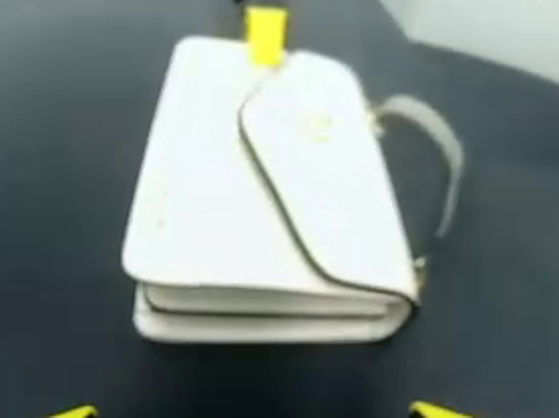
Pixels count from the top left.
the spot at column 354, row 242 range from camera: 7.5 inches
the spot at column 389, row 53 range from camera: 18.1 inches
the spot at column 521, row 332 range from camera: 9.4 inches
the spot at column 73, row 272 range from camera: 8.6 inches
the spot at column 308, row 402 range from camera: 7.6 inches
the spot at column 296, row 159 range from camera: 8.5 inches
